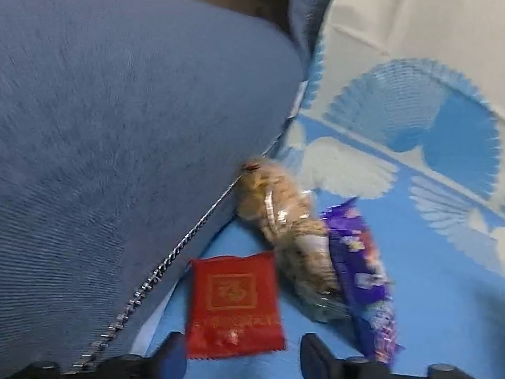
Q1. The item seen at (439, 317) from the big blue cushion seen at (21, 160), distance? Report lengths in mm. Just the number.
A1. 322

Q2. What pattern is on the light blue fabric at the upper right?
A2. It has fan or shell-like shapes in blue and white.

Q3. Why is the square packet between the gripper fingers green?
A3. The square packet isn't green; it is red.

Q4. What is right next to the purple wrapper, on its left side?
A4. A clear wrapper with something tan or brown inside is right next to it.

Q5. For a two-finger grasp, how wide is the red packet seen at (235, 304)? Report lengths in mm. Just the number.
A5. 53

